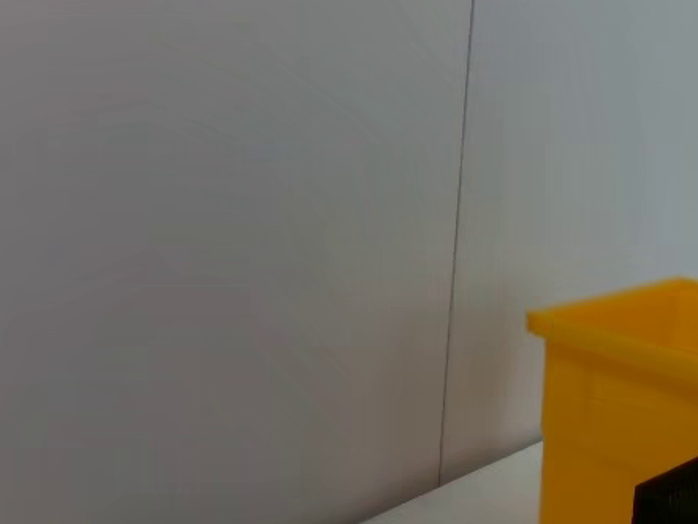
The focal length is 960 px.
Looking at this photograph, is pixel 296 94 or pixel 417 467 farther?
pixel 417 467

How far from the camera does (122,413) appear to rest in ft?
1.310

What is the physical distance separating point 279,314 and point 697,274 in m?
0.419

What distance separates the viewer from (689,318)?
1.745 feet

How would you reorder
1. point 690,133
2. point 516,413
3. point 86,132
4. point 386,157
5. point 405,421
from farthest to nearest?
point 690,133 → point 516,413 → point 405,421 → point 386,157 → point 86,132

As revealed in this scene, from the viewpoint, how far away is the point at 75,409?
0.383 meters

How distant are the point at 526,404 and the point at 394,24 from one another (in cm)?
26.7

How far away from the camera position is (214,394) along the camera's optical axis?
0.432 meters

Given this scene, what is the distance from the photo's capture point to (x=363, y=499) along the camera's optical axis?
51.6cm

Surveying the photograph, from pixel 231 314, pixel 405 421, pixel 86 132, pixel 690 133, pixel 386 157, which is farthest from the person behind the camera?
pixel 690 133

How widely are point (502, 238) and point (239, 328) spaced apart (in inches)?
7.55

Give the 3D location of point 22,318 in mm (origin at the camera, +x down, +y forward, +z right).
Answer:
(21, 360, -121)

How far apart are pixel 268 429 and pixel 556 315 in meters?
0.147

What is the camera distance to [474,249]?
21.35 inches

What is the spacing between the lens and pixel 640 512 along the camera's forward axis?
0.303 metres

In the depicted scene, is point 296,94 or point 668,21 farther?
point 668,21

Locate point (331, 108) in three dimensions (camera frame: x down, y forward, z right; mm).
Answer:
(-72, 447, -8)

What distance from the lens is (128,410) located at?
1.316 feet

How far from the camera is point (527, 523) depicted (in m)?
0.511

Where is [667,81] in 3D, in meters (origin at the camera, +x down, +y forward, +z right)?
(-0.123, 0.656, 0.216)

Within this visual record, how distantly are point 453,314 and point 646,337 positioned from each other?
0.103 meters

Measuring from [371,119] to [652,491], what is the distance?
0.748ft

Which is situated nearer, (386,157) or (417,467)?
(386,157)
